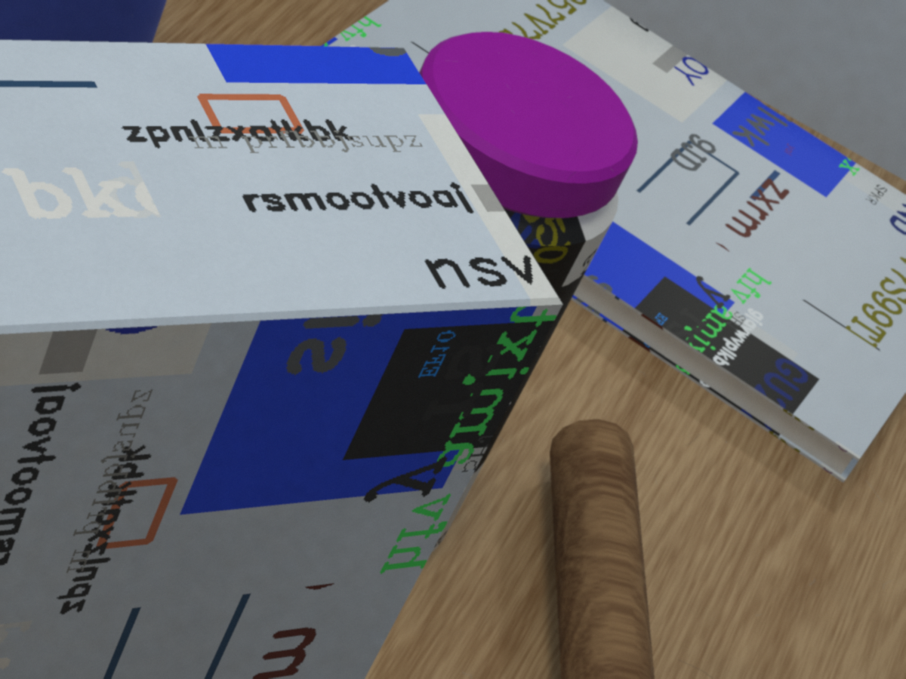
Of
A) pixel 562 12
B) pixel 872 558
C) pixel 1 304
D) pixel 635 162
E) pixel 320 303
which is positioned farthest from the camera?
pixel 562 12

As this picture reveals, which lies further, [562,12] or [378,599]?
[562,12]

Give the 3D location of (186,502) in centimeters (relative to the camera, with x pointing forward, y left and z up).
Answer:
(34.6, 4.1, -2.5)

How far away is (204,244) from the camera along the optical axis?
1.077ft

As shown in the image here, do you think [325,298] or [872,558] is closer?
[325,298]

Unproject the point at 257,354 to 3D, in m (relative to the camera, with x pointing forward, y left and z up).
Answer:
(0.327, 0.028, -0.002)

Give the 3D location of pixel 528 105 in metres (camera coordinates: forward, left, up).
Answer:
(0.548, -0.018, 0.057)

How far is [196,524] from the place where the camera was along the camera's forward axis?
1.154ft

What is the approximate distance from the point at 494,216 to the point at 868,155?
65.6 cm

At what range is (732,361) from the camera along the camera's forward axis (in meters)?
0.736

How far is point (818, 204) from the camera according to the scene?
822mm

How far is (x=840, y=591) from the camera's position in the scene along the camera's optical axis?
0.690m

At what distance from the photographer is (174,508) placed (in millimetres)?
346

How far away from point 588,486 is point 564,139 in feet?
0.453

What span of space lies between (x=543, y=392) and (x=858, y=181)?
19.7 centimetres

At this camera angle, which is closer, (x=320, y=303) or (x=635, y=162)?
(x=320, y=303)

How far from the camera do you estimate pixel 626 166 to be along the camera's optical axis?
547 mm

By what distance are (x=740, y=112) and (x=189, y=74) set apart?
1.693 feet

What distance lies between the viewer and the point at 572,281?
22.20 inches

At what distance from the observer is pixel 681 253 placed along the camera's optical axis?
76.9 centimetres

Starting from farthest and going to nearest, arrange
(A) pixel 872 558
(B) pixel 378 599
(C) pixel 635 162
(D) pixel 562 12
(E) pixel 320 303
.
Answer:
1. (D) pixel 562 12
2. (C) pixel 635 162
3. (A) pixel 872 558
4. (B) pixel 378 599
5. (E) pixel 320 303

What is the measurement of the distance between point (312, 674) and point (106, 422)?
92 millimetres

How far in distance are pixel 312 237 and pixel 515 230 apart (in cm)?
3.6
